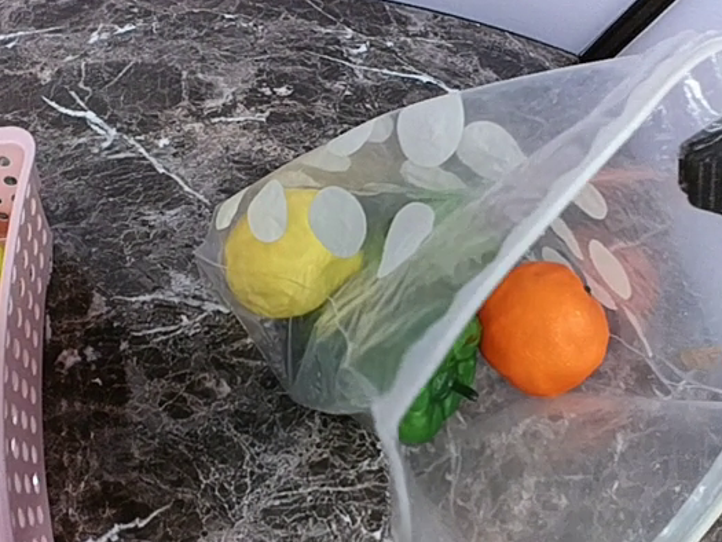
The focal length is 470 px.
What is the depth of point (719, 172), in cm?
9.7
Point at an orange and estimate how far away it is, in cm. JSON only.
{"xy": [546, 328], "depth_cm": 22.9}
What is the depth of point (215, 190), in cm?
28.4
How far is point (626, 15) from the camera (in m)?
0.555
